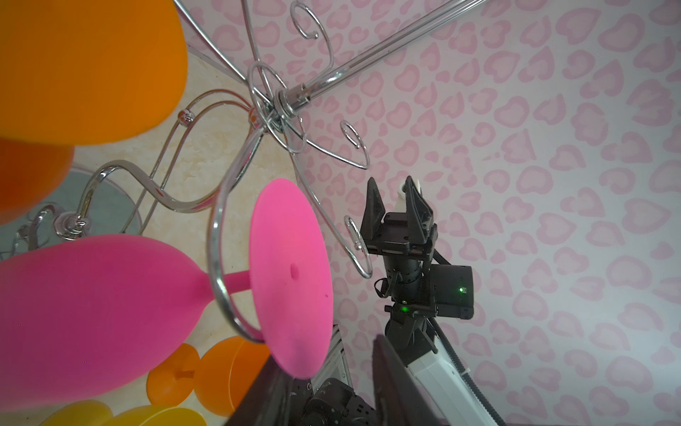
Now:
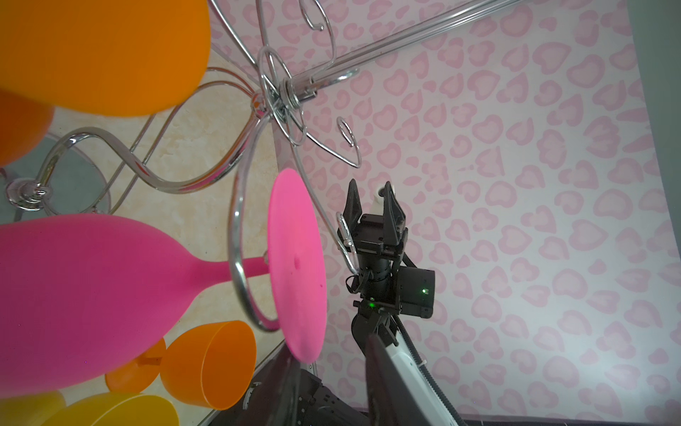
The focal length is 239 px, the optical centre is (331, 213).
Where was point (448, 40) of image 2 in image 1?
[458, 27]
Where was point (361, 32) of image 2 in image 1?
[366, 34]
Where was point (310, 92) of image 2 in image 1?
[302, 99]
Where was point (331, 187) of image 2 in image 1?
[350, 192]
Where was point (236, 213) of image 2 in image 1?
[215, 225]
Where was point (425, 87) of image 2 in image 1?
[438, 79]
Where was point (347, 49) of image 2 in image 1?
[354, 53]
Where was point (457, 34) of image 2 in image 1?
[467, 19]
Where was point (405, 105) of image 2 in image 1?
[419, 100]
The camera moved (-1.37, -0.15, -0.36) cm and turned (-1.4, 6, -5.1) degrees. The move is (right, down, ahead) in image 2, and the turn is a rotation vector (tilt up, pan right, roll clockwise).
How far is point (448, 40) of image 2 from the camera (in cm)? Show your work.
Match in image 1: (458, 27)
Lens distortion: small, but non-square pixels can throw off triangulation
Depth ≈ 66.6 cm
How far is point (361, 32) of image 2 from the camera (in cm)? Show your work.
Match in image 1: (366, 34)
Lens distortion: small, but non-square pixels can throw off triangulation
Depth ≈ 65.6 cm
